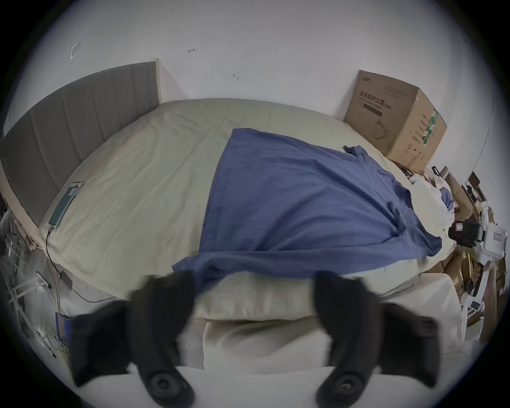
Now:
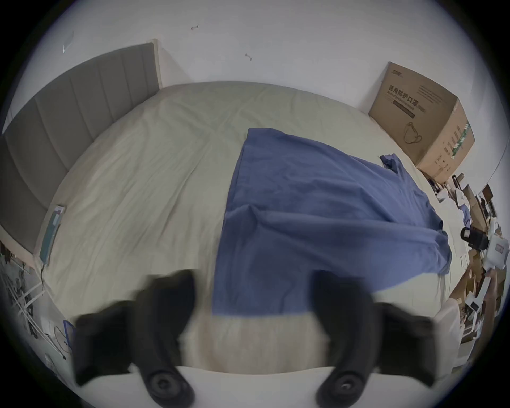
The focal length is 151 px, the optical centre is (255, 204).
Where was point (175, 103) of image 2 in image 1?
[176, 115]
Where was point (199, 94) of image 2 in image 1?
[195, 108]
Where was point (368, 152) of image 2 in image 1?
[331, 143]
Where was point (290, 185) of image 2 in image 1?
[260, 159]
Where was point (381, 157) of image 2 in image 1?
[344, 146]
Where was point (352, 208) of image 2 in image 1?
[307, 173]
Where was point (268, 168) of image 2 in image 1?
[246, 151]
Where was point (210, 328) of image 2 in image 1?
[199, 237]
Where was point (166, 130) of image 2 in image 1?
[171, 132]
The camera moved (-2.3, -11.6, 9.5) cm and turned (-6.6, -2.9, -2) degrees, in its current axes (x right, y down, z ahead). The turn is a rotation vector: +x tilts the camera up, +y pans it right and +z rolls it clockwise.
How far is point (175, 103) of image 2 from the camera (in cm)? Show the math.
Same point in image 1: (176, 115)
Lens distortion: too large to triangulate
Depth ≈ 44.8 cm
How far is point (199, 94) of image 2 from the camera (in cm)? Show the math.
Same point in image 1: (195, 108)
Lens distortion: too large to triangulate
Depth ≈ 51.5 cm
